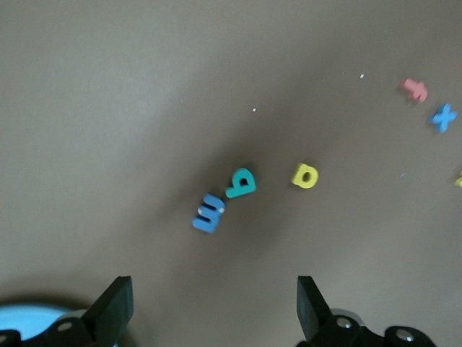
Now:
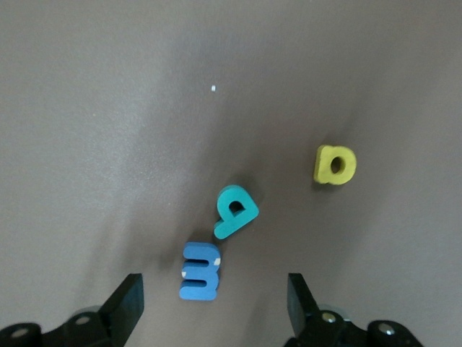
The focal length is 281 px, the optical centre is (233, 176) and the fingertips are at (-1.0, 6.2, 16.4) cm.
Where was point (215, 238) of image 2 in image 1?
[225, 196]
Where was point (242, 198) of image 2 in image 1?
[248, 178]
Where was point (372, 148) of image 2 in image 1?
[329, 173]
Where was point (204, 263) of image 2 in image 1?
[212, 208]
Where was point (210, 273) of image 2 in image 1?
[214, 216]
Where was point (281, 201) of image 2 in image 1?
[269, 187]
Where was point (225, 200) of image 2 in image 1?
[238, 176]
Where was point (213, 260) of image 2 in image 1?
[219, 208]
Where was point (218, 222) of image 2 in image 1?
[230, 187]
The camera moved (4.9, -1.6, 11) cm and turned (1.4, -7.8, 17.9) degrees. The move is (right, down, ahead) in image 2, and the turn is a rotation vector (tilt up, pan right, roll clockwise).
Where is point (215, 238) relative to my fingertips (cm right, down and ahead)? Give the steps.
Same point in image 1: (225, 196)
Lens distortion: small
Corrected for the turn = (225, 196) rotated by (-1.4, 7.8, -17.9) degrees = (270, 199)
Disparity in x = 270 - 215 = 55 px
Pixels from centre = 270 - 233 = 37 px
Depth = (focal length * move right - pixels from centre * move ahead) / disparity = (281 * 4.9 - 37 * 11) / 55 = (1376.9 - 407) / 55 = 969.9 / 55 = 17.6 cm
Right of the camera = (x - centre x) * depth / focal length = (215 - 233) * 17.6 / 281 = -1.1 cm
Down from the camera = (y - centre y) * depth / focal length = (238 - 176) * 17.6 / 281 = 3.9 cm
From the fingertips = (right, down, depth) - fingertips = (-1.1, 3.9, 17.6) - (-1.0, 6.2, 16.4) = (-0.1, -2.3, 1.2) cm
Would the fingertips close on that exact spot? no
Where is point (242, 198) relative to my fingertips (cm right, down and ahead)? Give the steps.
Same point in image 1: (248, 178)
Lens distortion: small
Corrected for the turn = (248, 178) rotated by (-1.4, 7.8, -17.9) degrees = (287, 174)
Disparity in x = 287 - 242 = 45 px
Pixels from centre = 287 - 233 = 54 px
Depth = (focal length * move right - pixels from centre * move ahead) / disparity = (281 * 4.9 - 54 * 11) / 45 = (1376.9 - 594) / 45 = 782.9 / 45 = 17.4 cm
Right of the camera = (x - centre x) * depth / focal length = (242 - 233) * 17.4 / 281 = 0.6 cm
Down from the camera = (y - centre y) * depth / focal length = (198 - 176) * 17.4 / 281 = 1.4 cm
From the fingertips = (right, down, depth) - fingertips = (0.6, 1.4, 17.4) - (-1.0, 6.2, 16.4) = (1.6, -4.8, 1.0) cm
Would the fingertips close on that exact spot? no
